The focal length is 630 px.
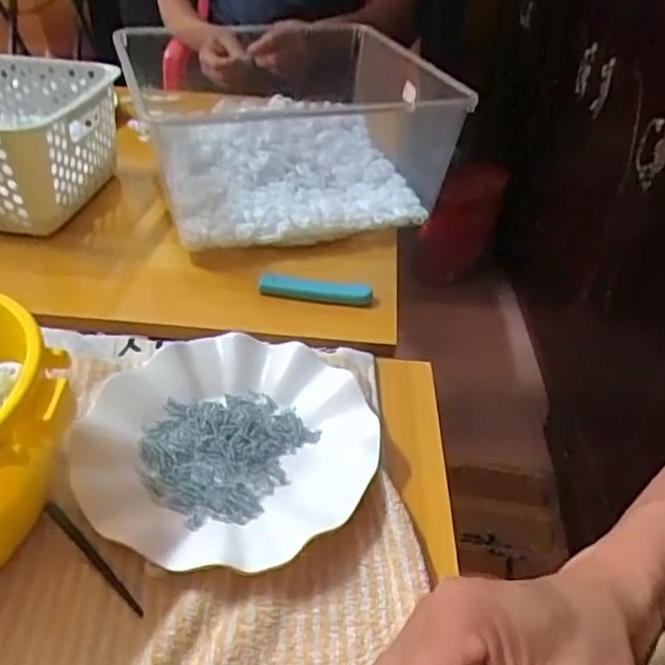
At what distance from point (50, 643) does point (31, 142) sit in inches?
16.34

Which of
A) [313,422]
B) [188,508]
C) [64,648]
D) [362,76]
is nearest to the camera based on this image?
[64,648]

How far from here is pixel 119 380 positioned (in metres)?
0.42

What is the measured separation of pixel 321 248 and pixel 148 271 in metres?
0.17

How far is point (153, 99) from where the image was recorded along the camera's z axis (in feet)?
3.12

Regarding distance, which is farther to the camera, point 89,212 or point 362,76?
point 362,76

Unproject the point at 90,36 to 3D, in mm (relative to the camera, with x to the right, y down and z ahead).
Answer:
(-740, -907, 1948)

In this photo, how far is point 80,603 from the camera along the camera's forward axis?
1.067 ft

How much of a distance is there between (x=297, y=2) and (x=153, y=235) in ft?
2.58

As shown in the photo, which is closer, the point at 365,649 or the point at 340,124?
the point at 365,649

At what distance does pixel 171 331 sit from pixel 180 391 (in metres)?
0.10

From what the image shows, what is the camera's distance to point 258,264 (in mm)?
588

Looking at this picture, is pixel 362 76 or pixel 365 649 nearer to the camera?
pixel 365 649

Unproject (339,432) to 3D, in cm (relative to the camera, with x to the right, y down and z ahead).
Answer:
(0.5, 6.5, 40.9)

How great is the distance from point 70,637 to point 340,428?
0.623 feet

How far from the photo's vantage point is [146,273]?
0.59 metres

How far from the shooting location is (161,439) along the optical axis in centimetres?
40.4

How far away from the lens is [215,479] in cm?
38.1

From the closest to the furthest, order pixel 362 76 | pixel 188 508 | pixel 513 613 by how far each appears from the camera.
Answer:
pixel 513 613
pixel 188 508
pixel 362 76

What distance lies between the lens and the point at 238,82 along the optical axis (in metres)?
1.05

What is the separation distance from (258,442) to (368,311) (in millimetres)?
210

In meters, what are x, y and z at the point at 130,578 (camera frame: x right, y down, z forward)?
(-0.107, 0.130, 0.332)

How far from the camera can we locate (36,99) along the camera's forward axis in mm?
725
